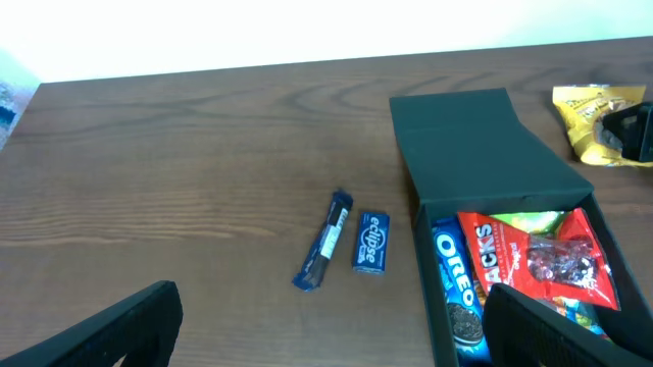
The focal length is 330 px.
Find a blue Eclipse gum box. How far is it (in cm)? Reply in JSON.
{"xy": [374, 220], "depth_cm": 44.5}
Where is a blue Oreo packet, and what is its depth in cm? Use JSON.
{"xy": [463, 305], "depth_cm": 36.5}
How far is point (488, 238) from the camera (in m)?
0.38
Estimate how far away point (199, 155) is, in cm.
55.0
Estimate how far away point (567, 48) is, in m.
0.60
